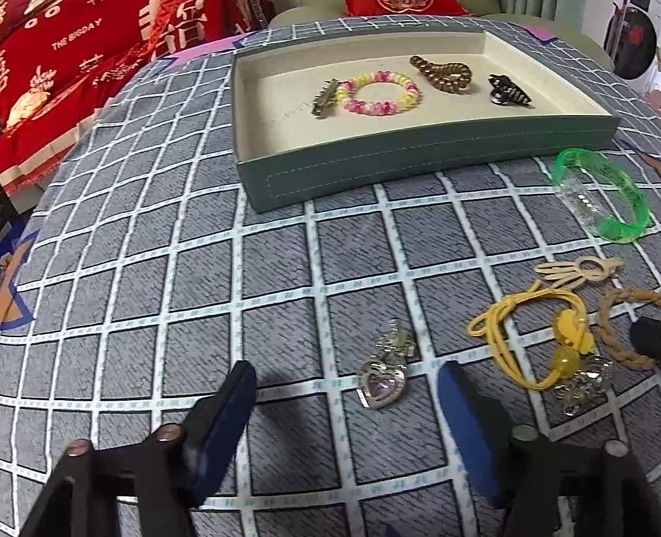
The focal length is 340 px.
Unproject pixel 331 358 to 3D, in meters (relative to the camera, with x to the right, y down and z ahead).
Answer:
(0.000, 0.035, 0.129)

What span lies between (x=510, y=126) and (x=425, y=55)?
8.14 inches

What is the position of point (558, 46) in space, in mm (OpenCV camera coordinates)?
(378, -384, 374)

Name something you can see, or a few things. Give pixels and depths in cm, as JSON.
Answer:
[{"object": "silver heart pendant", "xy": [384, 380], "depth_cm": 12.0}]

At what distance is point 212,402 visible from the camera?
0.086m

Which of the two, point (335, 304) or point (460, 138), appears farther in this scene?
point (460, 138)

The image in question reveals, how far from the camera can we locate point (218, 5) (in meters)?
0.636

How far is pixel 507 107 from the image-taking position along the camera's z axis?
0.226 metres

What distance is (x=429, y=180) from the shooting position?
0.180 m

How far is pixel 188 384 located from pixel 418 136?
161 millimetres

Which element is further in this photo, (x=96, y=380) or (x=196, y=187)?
(x=196, y=187)

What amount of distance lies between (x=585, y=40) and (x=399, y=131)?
1006mm

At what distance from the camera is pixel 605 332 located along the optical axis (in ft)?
0.376

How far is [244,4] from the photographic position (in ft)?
2.272

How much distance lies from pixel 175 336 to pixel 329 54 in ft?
0.984

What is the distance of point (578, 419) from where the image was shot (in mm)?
98

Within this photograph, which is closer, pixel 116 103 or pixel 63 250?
pixel 63 250

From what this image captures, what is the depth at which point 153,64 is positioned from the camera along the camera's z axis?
0.434m
